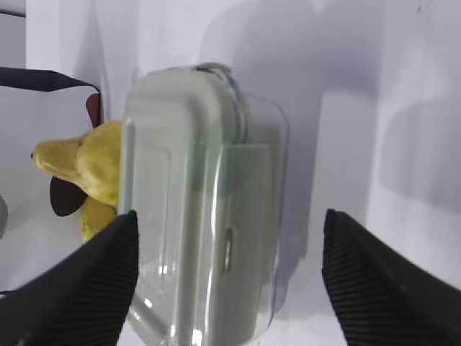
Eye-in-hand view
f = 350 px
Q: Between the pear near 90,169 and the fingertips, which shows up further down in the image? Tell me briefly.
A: The fingertips are further down in the image.
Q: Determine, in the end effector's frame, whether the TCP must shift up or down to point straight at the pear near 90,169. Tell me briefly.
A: The gripper should go down.
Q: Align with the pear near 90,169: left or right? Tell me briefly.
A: The answer is left.
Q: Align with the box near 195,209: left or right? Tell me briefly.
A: The answer is left.
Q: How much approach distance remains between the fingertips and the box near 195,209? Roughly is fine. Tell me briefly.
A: 25 mm forward.
